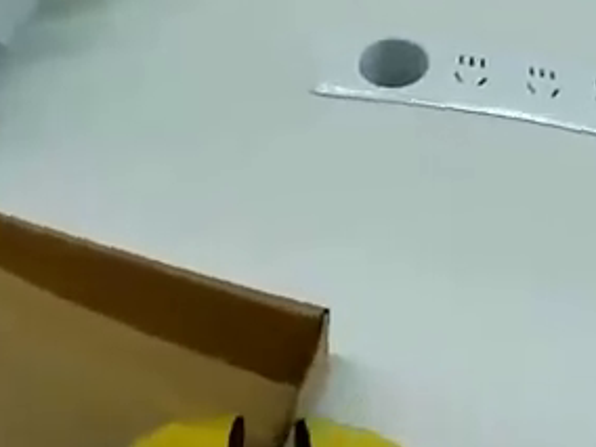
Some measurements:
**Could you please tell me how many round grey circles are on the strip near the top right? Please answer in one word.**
One

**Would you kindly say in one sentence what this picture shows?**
The picture shows part of an open brown box on a pale surface, with a white socket strip at the upper right and yellow gripper parts at the bottom edge.

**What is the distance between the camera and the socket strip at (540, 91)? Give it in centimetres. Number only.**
21.2

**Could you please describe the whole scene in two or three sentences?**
A plain, pale surface fills most of the view, and the corner of an open brown cardboard box takes up the lower left. At the upper right is a white strip with power sockets and a round grey circle. Yellow and black parts, probably belonging to the gripper, show at the bottom edge.

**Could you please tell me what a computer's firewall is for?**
Blocking unwanted network traffic

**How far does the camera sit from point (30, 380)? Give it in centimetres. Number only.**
17.1

